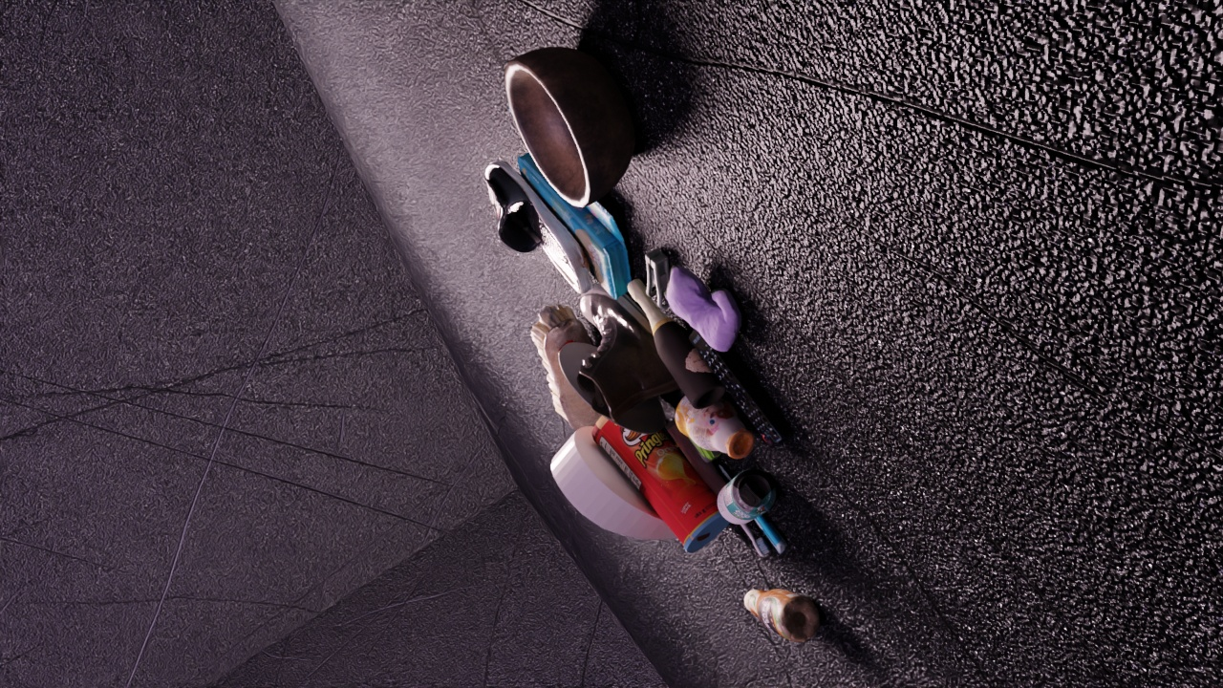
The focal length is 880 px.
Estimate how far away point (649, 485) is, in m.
1.258
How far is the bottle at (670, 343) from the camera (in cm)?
103.2
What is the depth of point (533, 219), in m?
1.139
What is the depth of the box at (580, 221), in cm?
110.1
